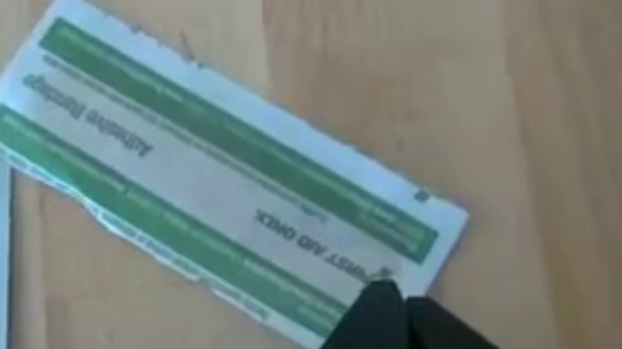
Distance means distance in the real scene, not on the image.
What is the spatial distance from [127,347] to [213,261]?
22mm

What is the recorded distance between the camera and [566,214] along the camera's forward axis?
4.98 inches

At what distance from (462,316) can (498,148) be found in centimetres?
3.0

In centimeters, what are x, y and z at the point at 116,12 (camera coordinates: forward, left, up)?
(14.2, 3.7, 3.1)

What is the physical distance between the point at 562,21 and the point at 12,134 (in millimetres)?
104

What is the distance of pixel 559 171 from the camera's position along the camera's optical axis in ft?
0.420

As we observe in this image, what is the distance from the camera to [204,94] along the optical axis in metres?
0.138

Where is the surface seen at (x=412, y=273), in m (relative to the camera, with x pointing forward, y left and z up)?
(0.128, -0.018, -0.017)

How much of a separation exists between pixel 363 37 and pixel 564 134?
4.0 centimetres

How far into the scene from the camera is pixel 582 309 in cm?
12.4

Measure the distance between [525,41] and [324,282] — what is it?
0.186 ft

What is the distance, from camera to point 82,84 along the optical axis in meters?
0.141

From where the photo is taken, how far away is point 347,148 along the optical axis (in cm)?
13.3

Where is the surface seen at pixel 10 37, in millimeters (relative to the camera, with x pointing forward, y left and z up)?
(144, 58, 26)

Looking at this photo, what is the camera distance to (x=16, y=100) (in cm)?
14.2

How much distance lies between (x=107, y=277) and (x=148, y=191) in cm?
1.7

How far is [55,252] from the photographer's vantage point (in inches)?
5.34

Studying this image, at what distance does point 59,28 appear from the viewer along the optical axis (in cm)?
14.3
